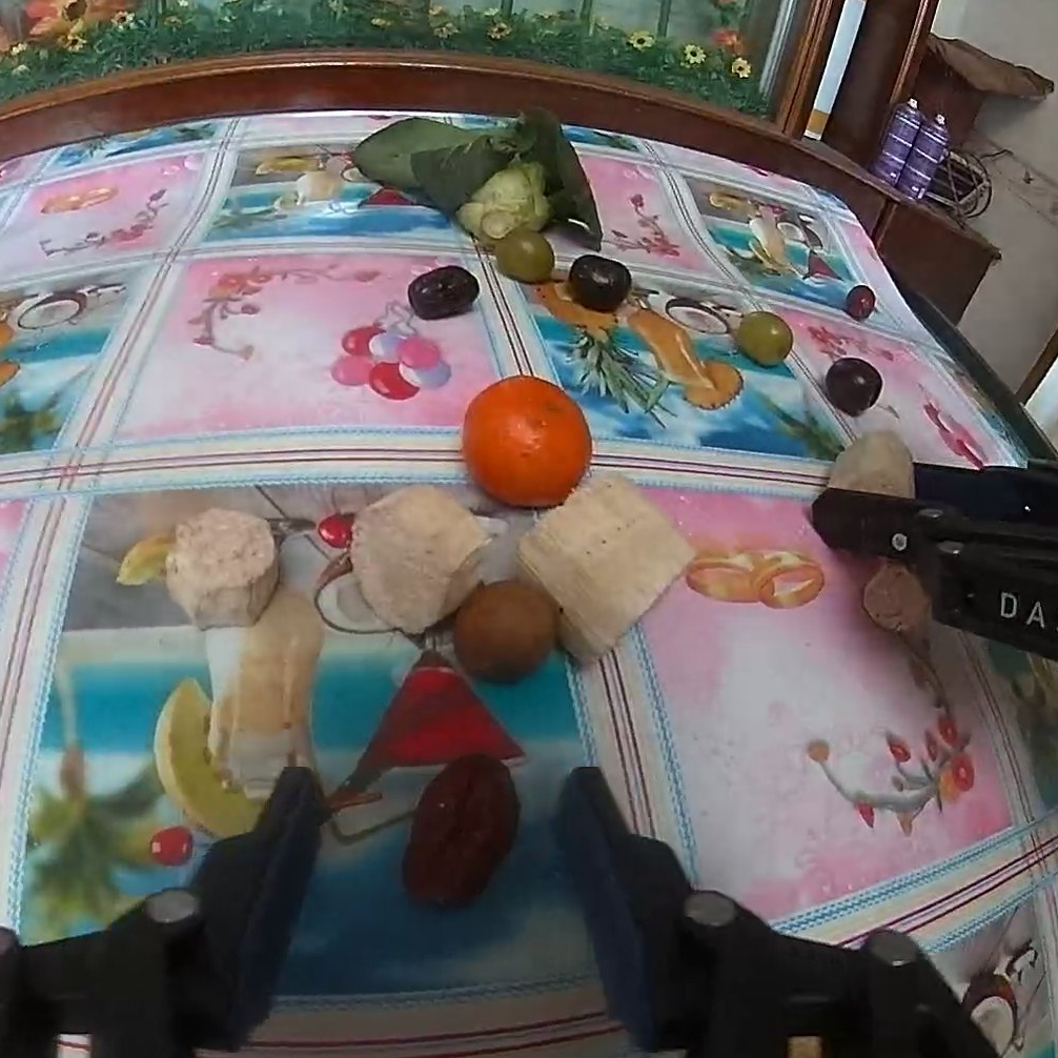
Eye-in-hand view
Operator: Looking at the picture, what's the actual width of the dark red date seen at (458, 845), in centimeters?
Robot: 2 centimeters
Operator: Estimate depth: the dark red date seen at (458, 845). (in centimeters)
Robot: 11 centimeters
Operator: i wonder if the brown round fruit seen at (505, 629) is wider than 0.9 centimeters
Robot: yes
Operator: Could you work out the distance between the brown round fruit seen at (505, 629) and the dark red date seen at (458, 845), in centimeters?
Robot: 4 centimeters
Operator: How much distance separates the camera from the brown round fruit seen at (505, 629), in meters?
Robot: 0.13 meters
